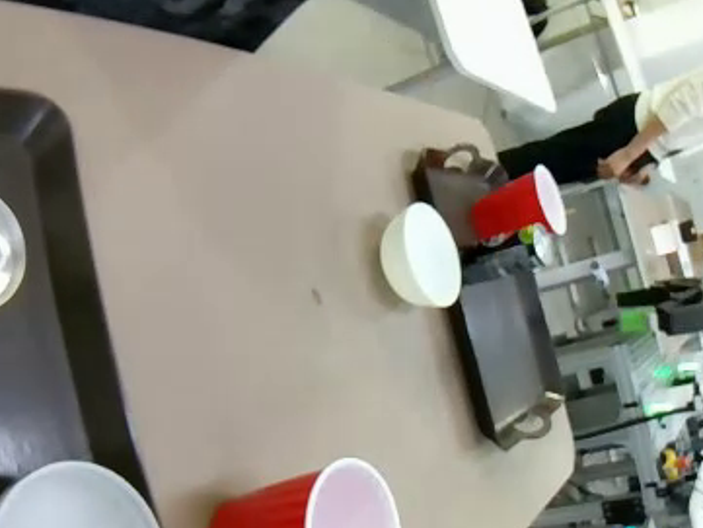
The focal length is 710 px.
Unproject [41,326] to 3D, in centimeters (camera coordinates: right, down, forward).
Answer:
(-18.9, 3.6, 40.2)

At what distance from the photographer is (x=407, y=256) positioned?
701 millimetres

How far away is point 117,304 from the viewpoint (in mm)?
460

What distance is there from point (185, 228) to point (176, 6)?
190mm

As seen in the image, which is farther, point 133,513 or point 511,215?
point 511,215

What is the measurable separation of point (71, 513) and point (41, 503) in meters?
0.020

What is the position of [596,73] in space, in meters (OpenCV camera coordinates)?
(1.506, -1.209, 4.122)

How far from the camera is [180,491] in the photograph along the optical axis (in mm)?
457

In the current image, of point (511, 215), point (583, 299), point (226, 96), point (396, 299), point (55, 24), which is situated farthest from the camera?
point (583, 299)

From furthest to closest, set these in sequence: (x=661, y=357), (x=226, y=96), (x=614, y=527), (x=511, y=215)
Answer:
(x=661, y=357) → (x=614, y=527) → (x=511, y=215) → (x=226, y=96)

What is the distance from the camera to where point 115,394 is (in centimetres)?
40.8

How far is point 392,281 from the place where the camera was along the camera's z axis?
719 mm

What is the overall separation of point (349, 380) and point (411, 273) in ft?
0.417

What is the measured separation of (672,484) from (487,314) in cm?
178.9

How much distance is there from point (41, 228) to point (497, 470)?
2.116ft

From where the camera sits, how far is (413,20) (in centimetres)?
314.3

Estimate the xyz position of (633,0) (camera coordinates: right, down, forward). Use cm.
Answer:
(180.0, -174.3, 414.3)

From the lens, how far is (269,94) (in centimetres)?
67.0

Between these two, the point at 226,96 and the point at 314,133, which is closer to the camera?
the point at 226,96

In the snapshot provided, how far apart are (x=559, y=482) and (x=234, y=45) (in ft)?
2.581

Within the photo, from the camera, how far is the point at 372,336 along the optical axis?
0.704 m

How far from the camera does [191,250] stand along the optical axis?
531 mm

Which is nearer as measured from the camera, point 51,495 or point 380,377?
point 51,495
